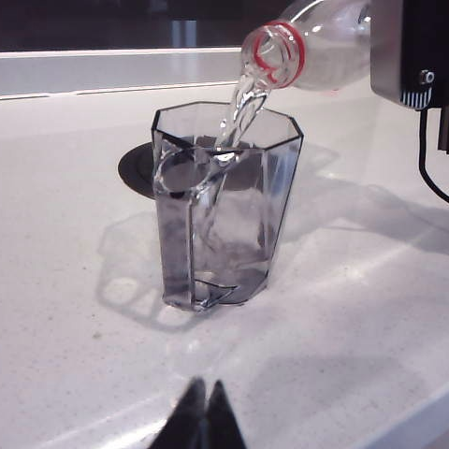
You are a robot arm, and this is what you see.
Right or left: which way to slide the gripper toward the bottle at pixel (329, 46)? Measured against the claw, the bottle at pixel (329, 46) lies right.
gripper cam: up or down to line up with the bottle at pixel (329, 46)? Going by the hand-eye camera, the hand must shift toward the bottle at pixel (329, 46) up.
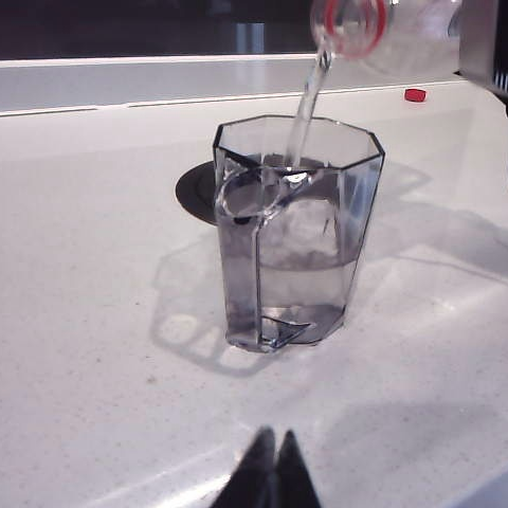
Right or left: which way to slide the gripper toward the bottle at pixel (398, 37)? Measured against the claw, the bottle at pixel (398, 37) lies right.
gripper cam: up or down to line up with the bottle at pixel (398, 37)? Going by the hand-eye camera, the hand must shift toward the bottle at pixel (398, 37) up.
